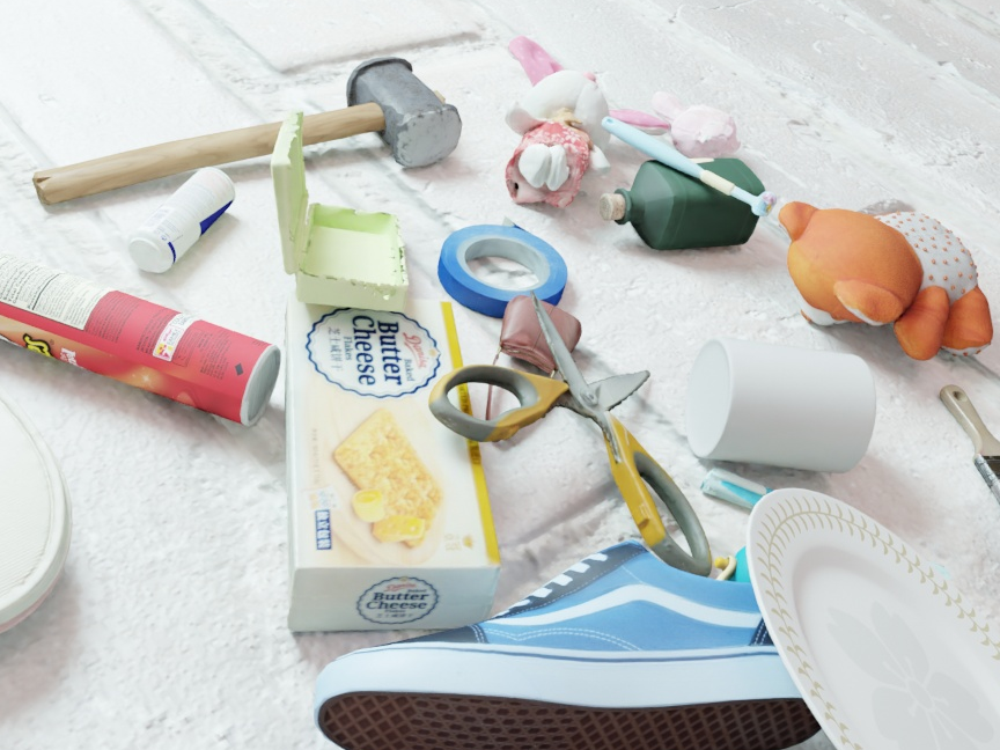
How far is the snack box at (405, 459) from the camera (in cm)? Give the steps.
Edges: (413, 300), (420, 630)
Actual span across the line of sight ≈ 18.6 cm
Apparent span = sqrt((420 - 413)^2 + (630 - 300)^2) = 330 px
Focal length ≈ 1060 px
Distance = focal length * actual span / apparent span = 1060 * 18.6 / 330 = 59.7 cm
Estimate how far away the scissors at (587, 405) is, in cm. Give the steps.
Edges: (430, 393), (712, 569)
Actual span across the line of sight ≈ 20.1 cm
Apparent span = sqrt((712 - 430)^2 + (569 - 393)^2) = 332 px
Distance = focal length * actual span / apparent span = 1060 * 20.1 / 332 = 64.2 cm
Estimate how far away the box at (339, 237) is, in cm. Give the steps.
Edges: (299, 112), (324, 306)
Actual span across the line of sight ≈ 12.6 cm
Apparent span = sqrt((324 - 299)^2 + (306 - 112)^2) = 196 px
Distance = focal length * actual span / apparent span = 1060 * 12.6 / 196 = 68.1 cm
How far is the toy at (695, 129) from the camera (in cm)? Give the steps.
Edges: (652, 108), (737, 135)
Actual span across the line of sight ≈ 8.3 cm
Apparent span = sqrt((737 - 652)^2 + (135 - 108)^2) = 89 px
Distance = focal length * actual span / apparent span = 1060 * 8.3 / 89 = 98.9 cm
